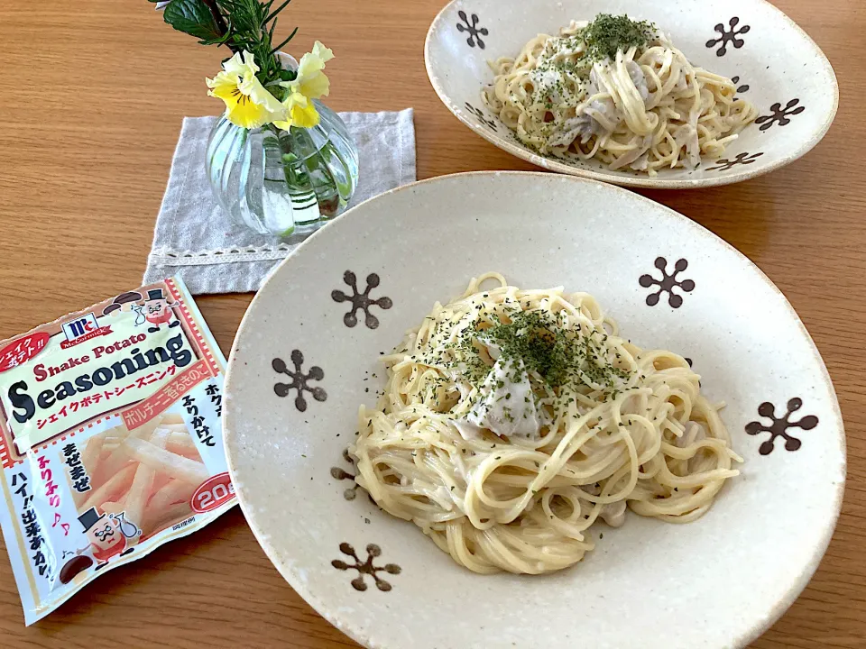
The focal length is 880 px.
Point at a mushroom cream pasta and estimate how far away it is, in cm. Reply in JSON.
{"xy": [536, 430], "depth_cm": 37.9}
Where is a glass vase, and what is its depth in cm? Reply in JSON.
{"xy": [282, 174], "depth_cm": 45.2}
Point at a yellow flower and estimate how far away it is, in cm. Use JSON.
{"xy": [306, 89], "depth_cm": 40.9}
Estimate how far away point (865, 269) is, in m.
0.469
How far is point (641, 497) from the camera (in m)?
0.379
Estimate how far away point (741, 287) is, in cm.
40.1
